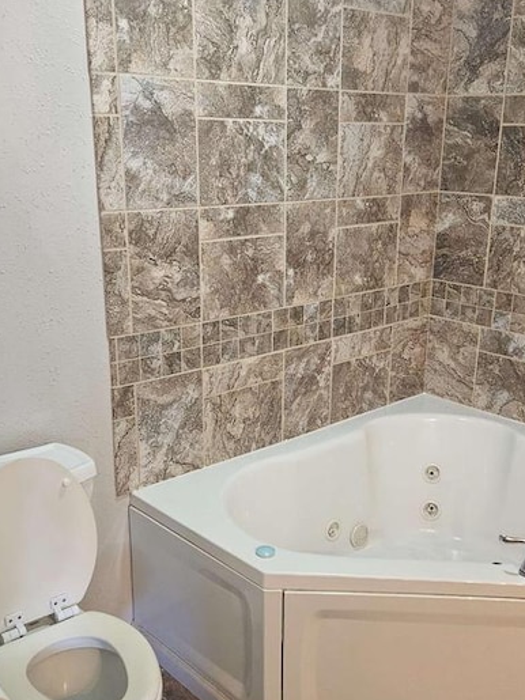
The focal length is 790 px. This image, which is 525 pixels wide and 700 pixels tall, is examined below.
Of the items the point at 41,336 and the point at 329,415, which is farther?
the point at 329,415

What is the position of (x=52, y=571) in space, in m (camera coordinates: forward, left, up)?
(2.15, 0.57, -0.60)

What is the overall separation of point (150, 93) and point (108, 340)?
28.3 inches

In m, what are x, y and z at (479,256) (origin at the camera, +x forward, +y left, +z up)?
(3.14, -0.86, 0.37)

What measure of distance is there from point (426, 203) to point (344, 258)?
49 centimetres

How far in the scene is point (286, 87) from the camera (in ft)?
8.68

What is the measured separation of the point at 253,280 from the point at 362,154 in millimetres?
656

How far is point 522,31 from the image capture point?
285 cm

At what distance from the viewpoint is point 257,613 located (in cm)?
214

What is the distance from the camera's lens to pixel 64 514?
216 centimetres

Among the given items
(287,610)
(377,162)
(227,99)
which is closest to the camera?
(287,610)

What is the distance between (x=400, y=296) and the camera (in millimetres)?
3224

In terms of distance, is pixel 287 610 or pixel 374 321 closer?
pixel 287 610

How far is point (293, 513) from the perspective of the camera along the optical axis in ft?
9.19

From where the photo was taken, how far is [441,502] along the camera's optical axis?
311cm

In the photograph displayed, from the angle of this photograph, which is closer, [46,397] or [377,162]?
[46,397]

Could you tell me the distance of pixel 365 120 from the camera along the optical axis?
2.90 m

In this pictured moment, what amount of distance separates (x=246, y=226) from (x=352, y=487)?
1.07 meters

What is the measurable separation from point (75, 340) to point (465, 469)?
5.40 feet

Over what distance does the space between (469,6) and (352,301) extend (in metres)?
1.17

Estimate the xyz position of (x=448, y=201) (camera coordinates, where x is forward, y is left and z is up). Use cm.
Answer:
(321, -75, 59)

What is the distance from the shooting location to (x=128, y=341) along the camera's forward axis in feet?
7.99

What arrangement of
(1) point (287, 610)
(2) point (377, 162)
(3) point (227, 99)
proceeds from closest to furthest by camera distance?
(1) point (287, 610) < (3) point (227, 99) < (2) point (377, 162)
